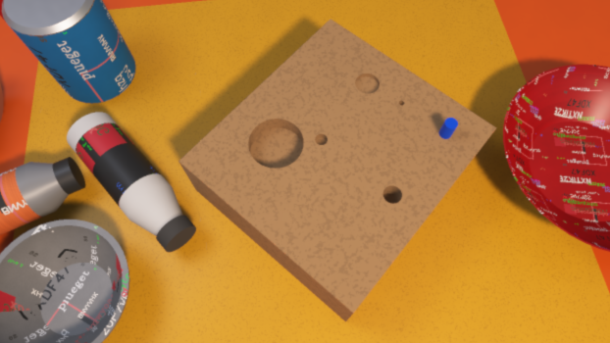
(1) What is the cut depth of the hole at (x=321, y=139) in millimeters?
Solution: 7
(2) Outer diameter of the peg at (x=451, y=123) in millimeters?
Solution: 10
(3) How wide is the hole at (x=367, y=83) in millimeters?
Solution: 21
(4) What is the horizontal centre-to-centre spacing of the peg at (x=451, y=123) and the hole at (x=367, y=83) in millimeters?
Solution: 77
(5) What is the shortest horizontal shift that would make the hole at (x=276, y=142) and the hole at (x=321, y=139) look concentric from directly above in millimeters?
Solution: 36
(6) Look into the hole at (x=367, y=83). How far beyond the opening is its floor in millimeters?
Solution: 5
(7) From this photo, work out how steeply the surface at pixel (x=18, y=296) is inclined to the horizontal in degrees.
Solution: 57
